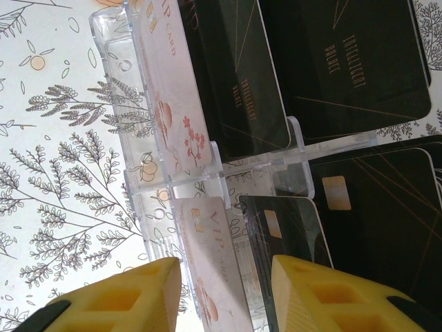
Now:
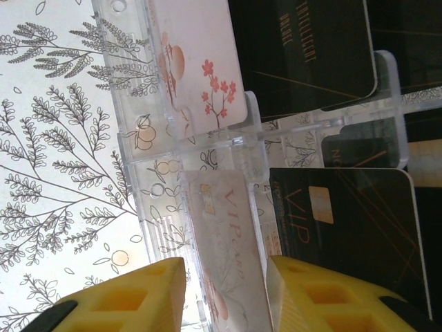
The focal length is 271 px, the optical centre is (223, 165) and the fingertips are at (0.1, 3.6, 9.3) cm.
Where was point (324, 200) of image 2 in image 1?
[274, 220]
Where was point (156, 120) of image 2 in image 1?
[157, 156]
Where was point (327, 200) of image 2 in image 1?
[275, 220]
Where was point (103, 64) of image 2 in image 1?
[113, 113]
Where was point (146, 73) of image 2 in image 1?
[147, 118]
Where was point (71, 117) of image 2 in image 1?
[89, 157]
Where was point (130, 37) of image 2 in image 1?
[134, 90]
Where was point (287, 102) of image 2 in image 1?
[243, 148]
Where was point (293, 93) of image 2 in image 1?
[245, 141]
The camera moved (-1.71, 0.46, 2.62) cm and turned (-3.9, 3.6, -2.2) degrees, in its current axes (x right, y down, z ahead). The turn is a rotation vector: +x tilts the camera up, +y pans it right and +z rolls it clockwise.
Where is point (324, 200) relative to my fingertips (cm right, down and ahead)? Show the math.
In image 1: (274, 220)
Lens distortion: small
Corrected for the turn = (274, 220) rotated by (3.9, -3.6, 2.2) degrees = (254, 202)
Shift in x = 254 - 324 = -70 px
Pixels from centre = 254 - 223 = 31 px
Depth = (focal length * move right - pixels from centre * move ahead) / shift = (271 * (-1.71) - 31 * 2.62) / (-70) = (-463.41 - 81.22) / (-70) = -544.63 / (-70) = 7.8 cm
Right of the camera = (x - centre x) * depth / focal length = (324 - 223) * 7.8 / 271 = 2.9 cm
Down from the camera = (y - centre y) * depth / focal length = (200 - 165) * 7.8 / 271 = 1.0 cm
Offset = (right, down, depth) - fingertips = (2.9, 1.0, 7.8) - (0.1, 3.6, 9.3) = (2.8, -2.6, -1.5) cm
Between the fingers? no
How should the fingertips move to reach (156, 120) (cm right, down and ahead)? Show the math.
In image 1: (157, 156)
Lens distortion: small
Corrected for the turn = (157, 156) rotated by (3.9, -3.6, 2.2) degrees = (139, 134)
Shift in x = 139 - 156 = -17 px
Pixels from centre = 139 - 223 = -84 px
Depth = (focal length * move right - pixels from centre * move ahead) / shift = (271 * (-1.71) - (-84) * 2.62) / (-17) = (-463.41 - (-220.08)) / (-17) = -243.33 / (-17) = 14.3 cm
Right of the camera = (x - centre x) * depth / focal length = (156 - 223) * 14.3 / 271 = -3.5 cm
Down from the camera = (y - centre y) * depth / focal length = (120 - 165) * 14.3 / 271 = -2.4 cm
Offset = (right, down, depth) - fingertips = (-3.5, -2.4, 14.3) - (0.1, 3.6, 9.3) = (-3.6, -6.0, 5.0) cm
Between the fingers? no
